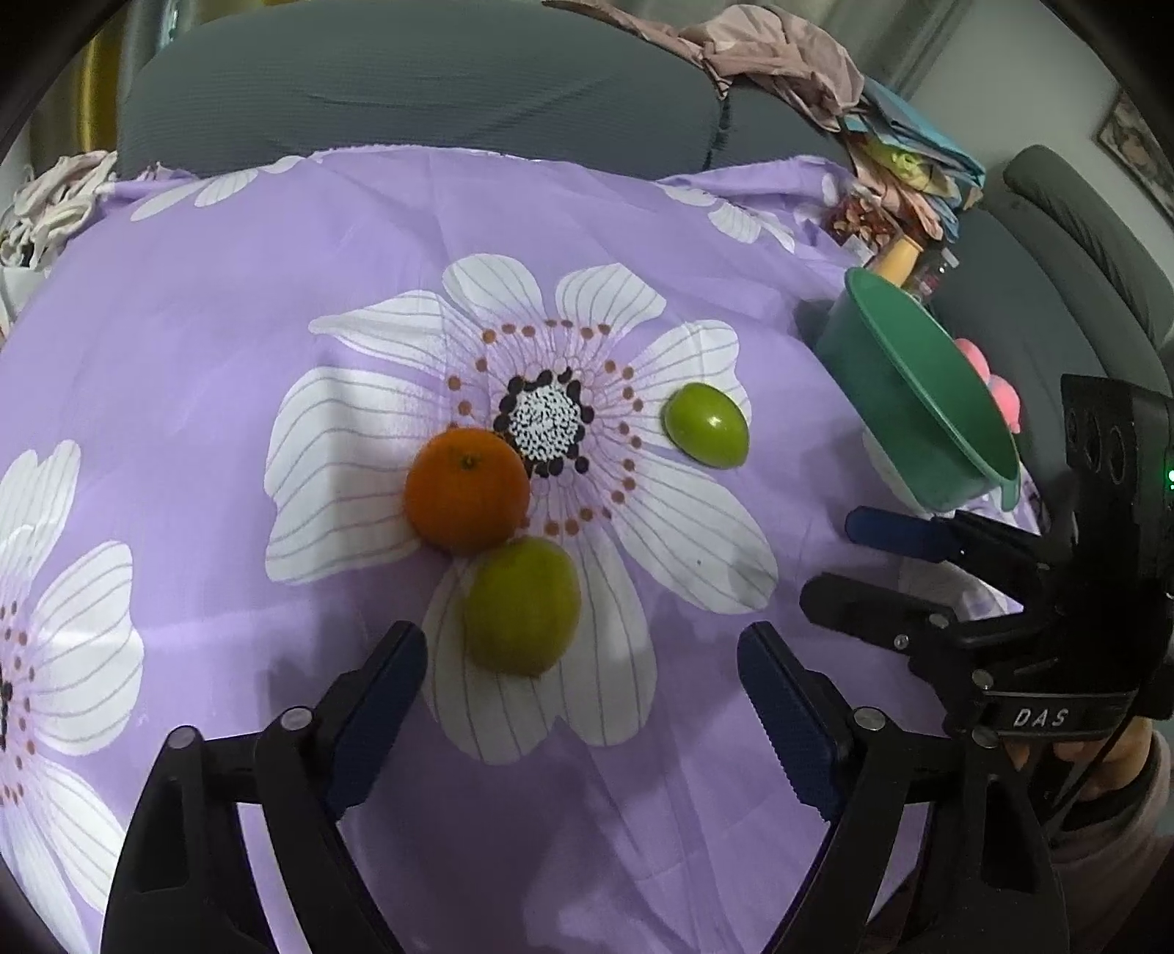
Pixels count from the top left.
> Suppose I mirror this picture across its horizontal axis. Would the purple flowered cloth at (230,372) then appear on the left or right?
Left
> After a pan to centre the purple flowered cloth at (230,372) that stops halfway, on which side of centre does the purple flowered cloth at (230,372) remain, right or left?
Left
